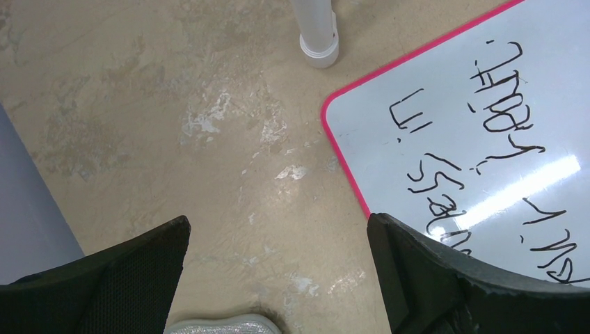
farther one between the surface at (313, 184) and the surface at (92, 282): the surface at (313, 184)
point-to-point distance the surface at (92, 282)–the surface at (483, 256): 32 centimeters
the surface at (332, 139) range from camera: 31 centimeters
